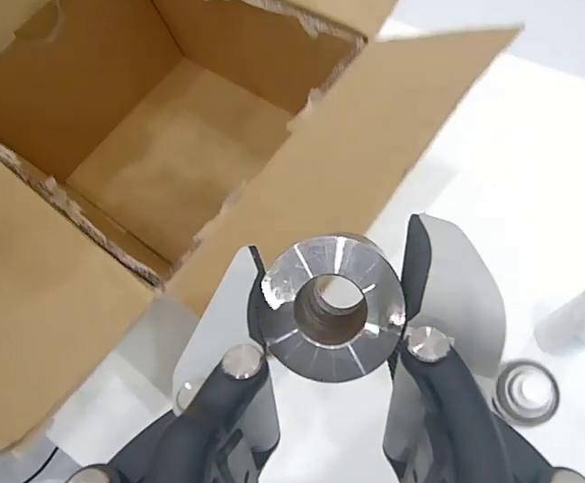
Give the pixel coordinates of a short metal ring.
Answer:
(332, 308)

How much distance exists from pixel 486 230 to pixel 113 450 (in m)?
0.393

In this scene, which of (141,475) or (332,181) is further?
(332,181)

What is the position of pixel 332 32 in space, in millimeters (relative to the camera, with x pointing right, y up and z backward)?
(29, 161, -334)

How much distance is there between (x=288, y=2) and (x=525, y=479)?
363 millimetres

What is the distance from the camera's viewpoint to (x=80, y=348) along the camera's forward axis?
265 mm

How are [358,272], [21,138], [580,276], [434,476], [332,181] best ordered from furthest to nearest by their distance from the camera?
[21,138]
[580,276]
[332,181]
[358,272]
[434,476]

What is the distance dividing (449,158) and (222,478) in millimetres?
411

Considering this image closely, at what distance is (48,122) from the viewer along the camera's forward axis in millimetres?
486

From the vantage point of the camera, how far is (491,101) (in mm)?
446

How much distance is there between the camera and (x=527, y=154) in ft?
1.358

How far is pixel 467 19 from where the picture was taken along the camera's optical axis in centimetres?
127.9

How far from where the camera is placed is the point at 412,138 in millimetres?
222

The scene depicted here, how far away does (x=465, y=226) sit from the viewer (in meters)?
0.404

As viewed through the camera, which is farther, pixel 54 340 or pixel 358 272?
pixel 54 340

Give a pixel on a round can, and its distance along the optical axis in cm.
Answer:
(527, 389), 25.4 cm

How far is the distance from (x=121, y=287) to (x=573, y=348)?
0.332m

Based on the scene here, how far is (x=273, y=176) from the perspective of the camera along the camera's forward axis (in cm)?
27.2

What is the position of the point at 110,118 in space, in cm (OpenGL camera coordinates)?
(-21.5, 14.2, -53.7)
